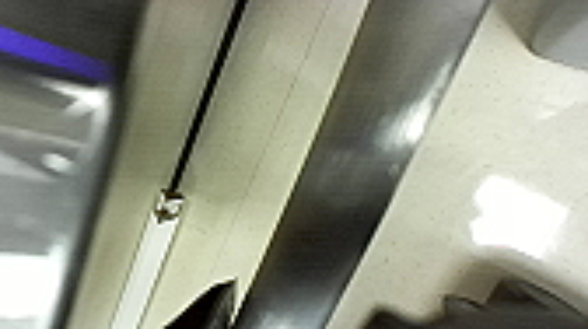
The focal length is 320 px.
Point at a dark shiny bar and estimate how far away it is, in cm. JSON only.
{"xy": [369, 166], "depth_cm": 13.4}
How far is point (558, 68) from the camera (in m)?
0.619
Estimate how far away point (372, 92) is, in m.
0.129
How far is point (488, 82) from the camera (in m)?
0.655
